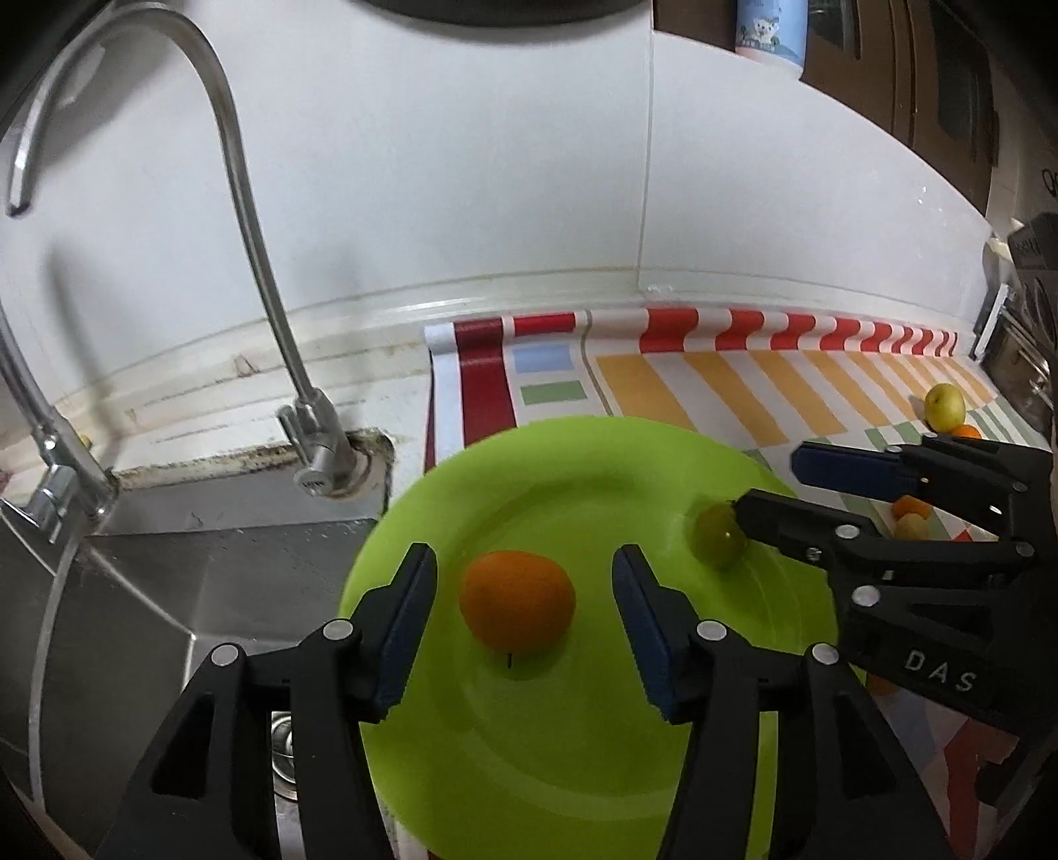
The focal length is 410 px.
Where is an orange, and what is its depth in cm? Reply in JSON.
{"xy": [516, 599], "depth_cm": 12.3}
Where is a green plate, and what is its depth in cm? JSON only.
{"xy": [549, 757], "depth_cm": 11.2}
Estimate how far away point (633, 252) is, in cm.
25.9
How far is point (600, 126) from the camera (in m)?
0.19
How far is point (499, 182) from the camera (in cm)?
21.4
